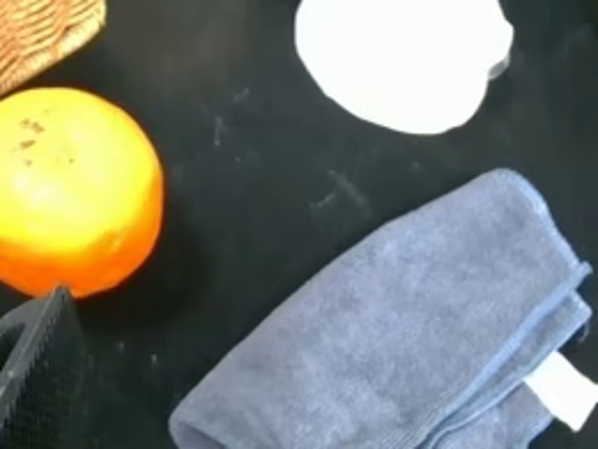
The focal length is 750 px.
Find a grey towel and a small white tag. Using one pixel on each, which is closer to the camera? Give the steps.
Grey towel: at (357, 424), depth ≈ 26.5 cm
Small white tag: at (566, 390), depth ≈ 30.7 cm
Depths: 26.5 < 30.7
Answer: grey towel
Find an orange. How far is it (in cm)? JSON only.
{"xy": [56, 166], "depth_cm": 23.1}
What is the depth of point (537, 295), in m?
0.320
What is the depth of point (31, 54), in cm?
30.9
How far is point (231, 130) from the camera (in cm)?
33.2
